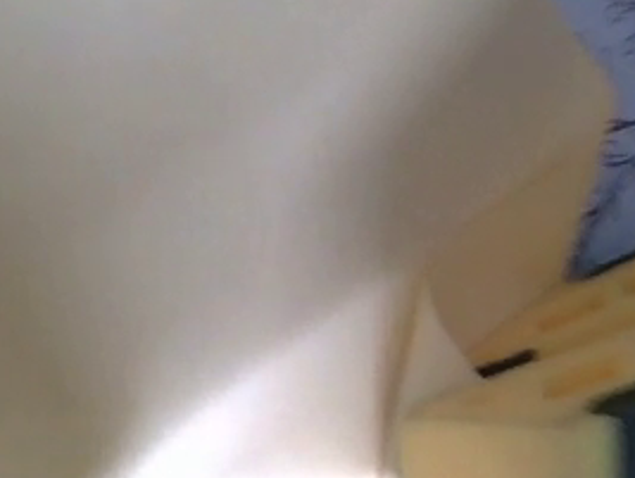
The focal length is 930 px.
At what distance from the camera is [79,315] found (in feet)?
0.334

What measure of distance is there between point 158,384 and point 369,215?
0.115ft

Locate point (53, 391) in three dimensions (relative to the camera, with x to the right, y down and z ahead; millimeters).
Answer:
(-29, 17, 102)

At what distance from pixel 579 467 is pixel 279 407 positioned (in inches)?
1.54

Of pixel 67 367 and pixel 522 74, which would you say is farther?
pixel 522 74

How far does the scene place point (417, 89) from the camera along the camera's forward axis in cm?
12.2

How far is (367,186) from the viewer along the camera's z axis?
12.1 centimetres

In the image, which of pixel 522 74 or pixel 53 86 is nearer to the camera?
pixel 53 86

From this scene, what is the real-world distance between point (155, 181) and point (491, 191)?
0.052 metres

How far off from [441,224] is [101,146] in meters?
0.051

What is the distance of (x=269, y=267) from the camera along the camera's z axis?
11.4 cm

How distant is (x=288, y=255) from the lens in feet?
0.379

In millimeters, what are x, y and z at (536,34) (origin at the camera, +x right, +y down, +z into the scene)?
(31, -29, 133)

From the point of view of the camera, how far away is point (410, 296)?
129 mm

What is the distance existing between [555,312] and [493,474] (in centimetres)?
3.2

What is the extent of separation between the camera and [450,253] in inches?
5.18

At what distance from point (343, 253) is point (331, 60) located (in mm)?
24

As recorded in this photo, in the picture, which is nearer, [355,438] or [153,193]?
[153,193]

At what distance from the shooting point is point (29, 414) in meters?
0.101

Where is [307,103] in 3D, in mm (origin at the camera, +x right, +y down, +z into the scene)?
(-1, -16, 113)

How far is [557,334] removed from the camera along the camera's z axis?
0.126 m
